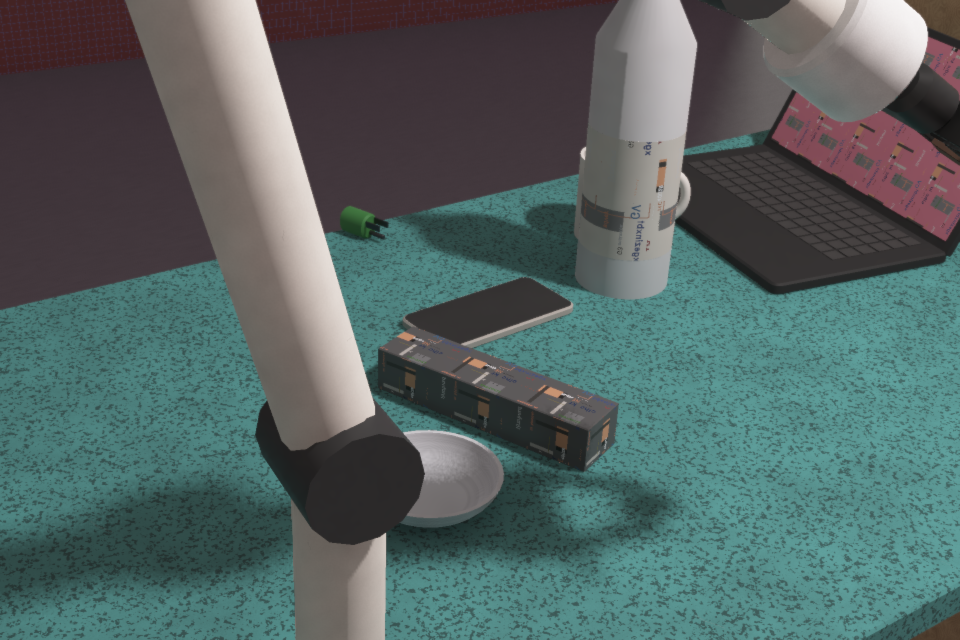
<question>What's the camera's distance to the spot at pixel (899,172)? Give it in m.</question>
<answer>1.37 m</answer>
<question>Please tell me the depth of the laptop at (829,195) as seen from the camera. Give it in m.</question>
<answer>1.42 m</answer>
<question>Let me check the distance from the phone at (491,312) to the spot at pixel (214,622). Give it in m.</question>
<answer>0.44 m</answer>
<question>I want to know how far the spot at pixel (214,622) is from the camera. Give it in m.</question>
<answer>0.81 m</answer>
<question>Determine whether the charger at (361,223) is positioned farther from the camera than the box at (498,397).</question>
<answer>Yes</answer>
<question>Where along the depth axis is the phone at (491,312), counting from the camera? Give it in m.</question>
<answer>1.16 m</answer>
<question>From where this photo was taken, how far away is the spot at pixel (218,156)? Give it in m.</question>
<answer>0.53 m</answer>
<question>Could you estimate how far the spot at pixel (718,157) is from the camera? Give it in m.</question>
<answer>1.50 m</answer>
